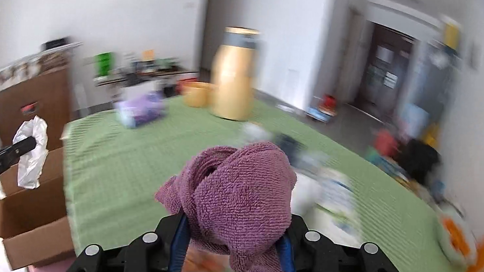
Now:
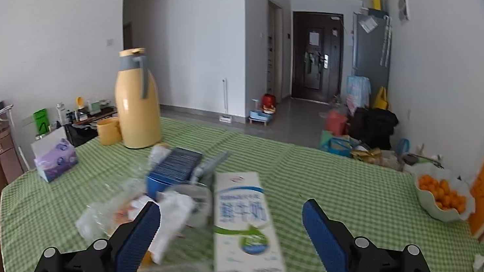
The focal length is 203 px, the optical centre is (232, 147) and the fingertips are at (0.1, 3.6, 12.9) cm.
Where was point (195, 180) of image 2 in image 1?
[303, 165]
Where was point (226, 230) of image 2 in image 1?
[324, 208]
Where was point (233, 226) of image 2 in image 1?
[329, 208]
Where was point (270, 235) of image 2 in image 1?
[352, 222]
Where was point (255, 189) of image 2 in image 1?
[344, 187]
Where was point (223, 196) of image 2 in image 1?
[323, 185]
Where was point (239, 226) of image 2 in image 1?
[333, 209]
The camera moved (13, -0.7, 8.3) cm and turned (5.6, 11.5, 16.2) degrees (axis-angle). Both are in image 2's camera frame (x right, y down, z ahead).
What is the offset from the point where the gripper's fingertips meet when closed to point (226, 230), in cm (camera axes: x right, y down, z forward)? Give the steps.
Same point in image 1: (324, 208)
Lens distortion: too large to triangulate
Depth by eye ≈ 23.0 cm
Right of the camera ≈ -0.7 cm
Down from the camera ≈ 10.1 cm
Offset = (right, down, depth) - fingertips = (-0.7, 10.1, 23.0) - (0.1, 3.6, 12.9) = (-0.8, 6.5, 10.1) cm
Between the fingers? no
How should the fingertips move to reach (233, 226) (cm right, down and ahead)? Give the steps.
Same point in image 1: (329, 208)
Lens distortion: too large to triangulate
Depth by eye ≈ 23.5 cm
Right of the camera ≈ 0.1 cm
Down from the camera ≈ 9.8 cm
Offset = (right, down, depth) - fingertips = (0.1, 9.8, 23.5) - (0.1, 3.6, 12.9) = (0.0, 6.2, 10.6) cm
Between the fingers? no
